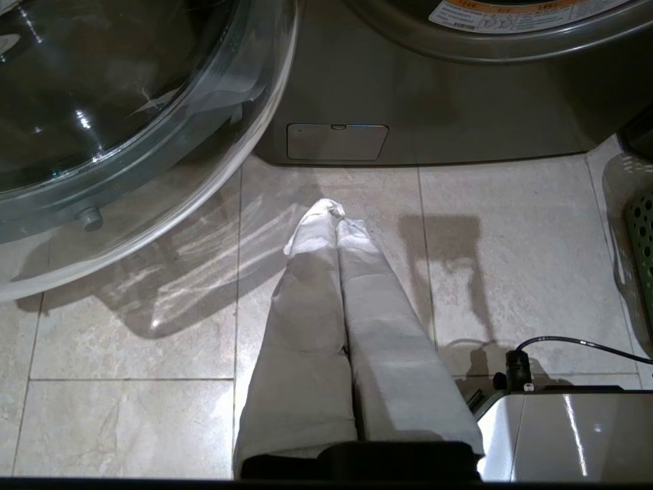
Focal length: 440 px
the spot at pixel x=626, y=156 range from camera ... 0.902 metres
the floor at x=130, y=409 camera depth ... 0.680 metres
lens-to-spot at pixel x=471, y=349 distance ... 0.758 metres
